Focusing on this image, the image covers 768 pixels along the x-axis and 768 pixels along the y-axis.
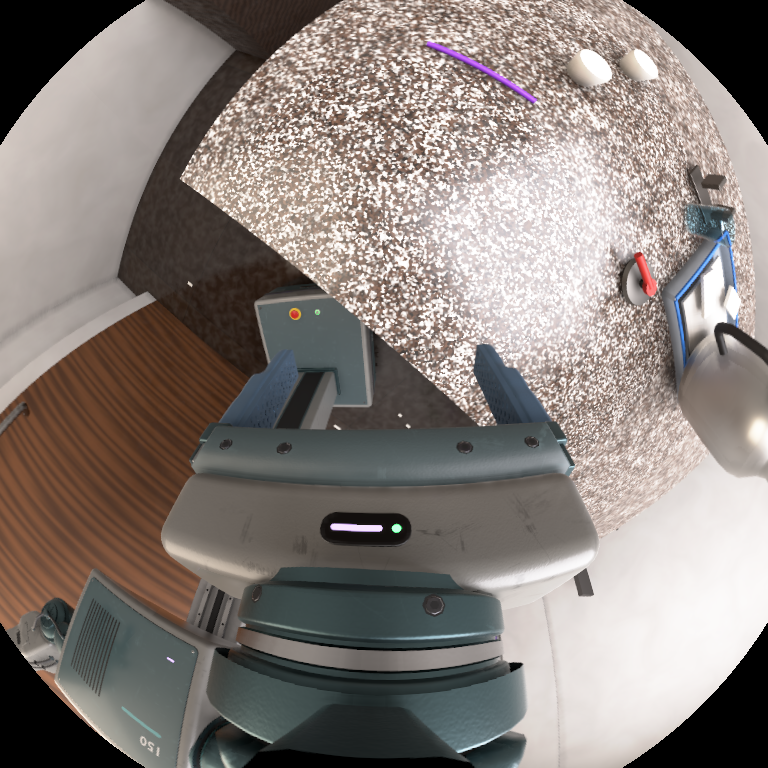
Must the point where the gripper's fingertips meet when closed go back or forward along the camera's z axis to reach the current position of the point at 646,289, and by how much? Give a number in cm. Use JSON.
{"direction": "forward", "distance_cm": 9.1}

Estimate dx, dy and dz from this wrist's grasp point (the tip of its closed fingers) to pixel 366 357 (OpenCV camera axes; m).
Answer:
(-0.069, -0.089, 0.899)

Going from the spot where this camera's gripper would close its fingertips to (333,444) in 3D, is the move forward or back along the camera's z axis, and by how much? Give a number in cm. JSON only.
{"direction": "back", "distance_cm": 8.9}

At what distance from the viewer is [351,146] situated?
0.24 m

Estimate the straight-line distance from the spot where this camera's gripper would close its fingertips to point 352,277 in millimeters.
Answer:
214

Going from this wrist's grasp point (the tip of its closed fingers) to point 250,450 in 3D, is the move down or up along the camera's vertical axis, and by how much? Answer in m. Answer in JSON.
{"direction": "down", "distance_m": 0.034}

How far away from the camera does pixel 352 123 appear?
0.22m

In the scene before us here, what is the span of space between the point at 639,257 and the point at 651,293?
0.07 meters

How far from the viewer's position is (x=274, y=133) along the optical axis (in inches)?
8.75

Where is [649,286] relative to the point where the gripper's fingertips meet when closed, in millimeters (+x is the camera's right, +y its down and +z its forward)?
(397, -131, 86)

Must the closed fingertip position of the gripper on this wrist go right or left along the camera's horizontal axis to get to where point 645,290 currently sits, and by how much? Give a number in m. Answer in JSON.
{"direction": "right", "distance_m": 0.394}

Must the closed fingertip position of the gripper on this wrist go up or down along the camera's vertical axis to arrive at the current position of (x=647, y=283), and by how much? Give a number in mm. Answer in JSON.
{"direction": "up", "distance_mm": 135}

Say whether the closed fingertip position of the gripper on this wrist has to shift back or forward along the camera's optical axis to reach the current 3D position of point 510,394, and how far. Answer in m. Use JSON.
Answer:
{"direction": "back", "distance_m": 0.052}

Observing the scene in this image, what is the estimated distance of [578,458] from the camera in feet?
1.65

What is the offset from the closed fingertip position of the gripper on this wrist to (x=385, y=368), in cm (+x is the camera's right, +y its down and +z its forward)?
(0.8, -6.4, 121.8)

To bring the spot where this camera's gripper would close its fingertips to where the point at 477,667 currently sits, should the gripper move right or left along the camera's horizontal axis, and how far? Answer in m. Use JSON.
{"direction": "right", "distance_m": 0.016}

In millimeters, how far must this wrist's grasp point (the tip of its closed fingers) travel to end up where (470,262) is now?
233

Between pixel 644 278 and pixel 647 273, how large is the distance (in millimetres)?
11

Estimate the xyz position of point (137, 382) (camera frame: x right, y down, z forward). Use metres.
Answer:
(-1.126, -0.007, 0.885)
